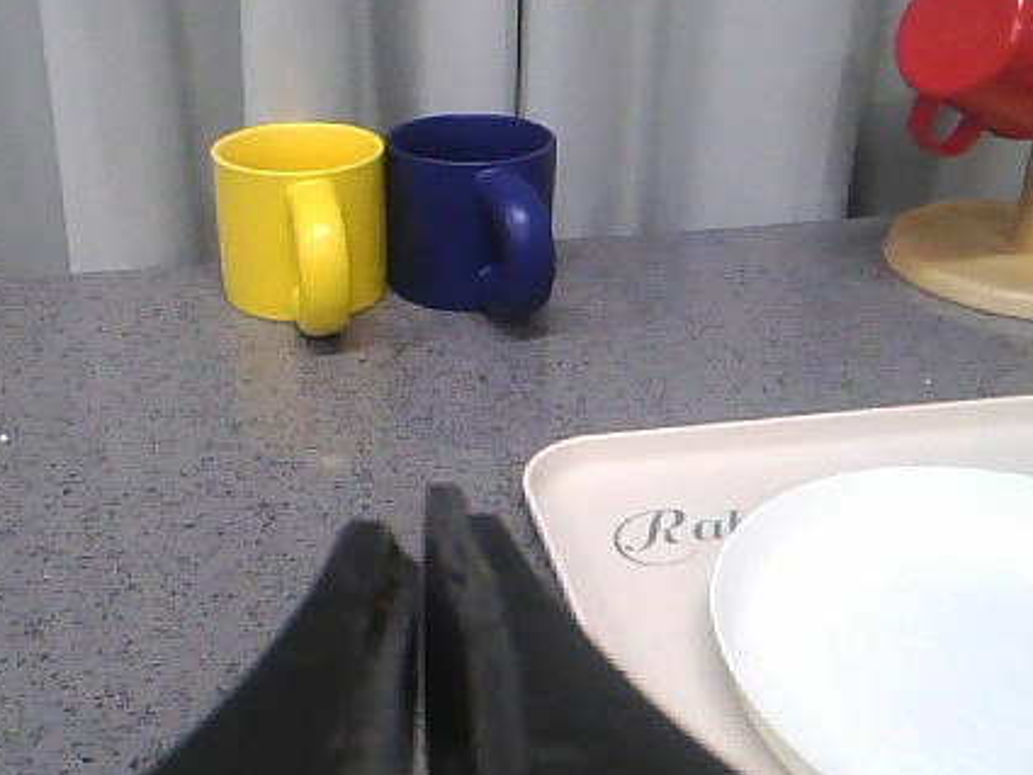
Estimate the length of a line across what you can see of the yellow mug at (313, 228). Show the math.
True size ≈ 8.4 cm
Edge pixels: (220, 232), (385, 226)
Apparent size = √((385 − 220)² + (232 − 226)²) = 165 px
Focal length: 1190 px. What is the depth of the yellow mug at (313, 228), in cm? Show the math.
Depth = focal length × true size ÷ apparent size = 1190 × 8.4 ÷ 165 = 60.6 cm
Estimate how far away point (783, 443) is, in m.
0.483
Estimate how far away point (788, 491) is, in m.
0.419
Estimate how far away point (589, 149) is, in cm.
68.4
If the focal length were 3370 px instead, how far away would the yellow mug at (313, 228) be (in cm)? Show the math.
Depth = focal length × true size ÷ apparent size = 3370 × 8.4 ÷ 165 = 171.6 cm
